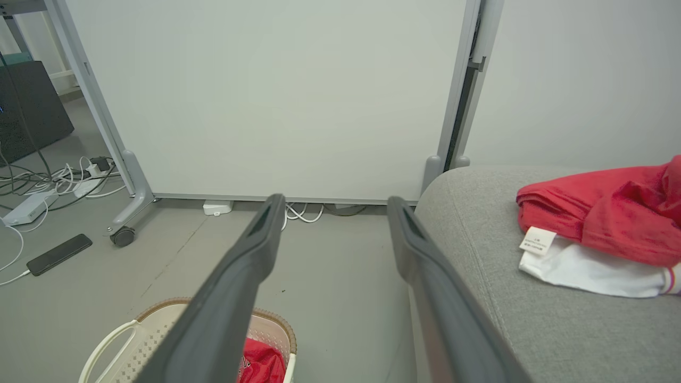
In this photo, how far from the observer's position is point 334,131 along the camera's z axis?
71.8cm

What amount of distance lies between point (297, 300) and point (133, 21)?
78.7 centimetres

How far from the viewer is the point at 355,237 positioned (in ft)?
2.650

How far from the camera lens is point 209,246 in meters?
0.780

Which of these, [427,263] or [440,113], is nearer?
[427,263]

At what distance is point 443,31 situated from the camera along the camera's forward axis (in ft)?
1.867

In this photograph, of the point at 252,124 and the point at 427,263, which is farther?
the point at 252,124

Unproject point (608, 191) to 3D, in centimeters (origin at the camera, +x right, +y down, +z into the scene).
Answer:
(28.1, 0.2, 25.6)

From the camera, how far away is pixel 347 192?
0.829 m

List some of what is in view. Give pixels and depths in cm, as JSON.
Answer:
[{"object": "seat", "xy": [546, 326], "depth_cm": 21.3}, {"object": "basket", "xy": [155, 325], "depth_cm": 44.6}]

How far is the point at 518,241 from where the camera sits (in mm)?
292

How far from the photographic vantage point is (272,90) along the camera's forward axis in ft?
2.195

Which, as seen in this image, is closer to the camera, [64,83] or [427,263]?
[427,263]

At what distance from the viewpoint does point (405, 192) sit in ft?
2.654

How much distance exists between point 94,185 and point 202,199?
0.592 metres

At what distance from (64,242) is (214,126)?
0.631 metres

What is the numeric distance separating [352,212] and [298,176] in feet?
0.750

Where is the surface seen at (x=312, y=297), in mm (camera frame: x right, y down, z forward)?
(-65, 265, 633)
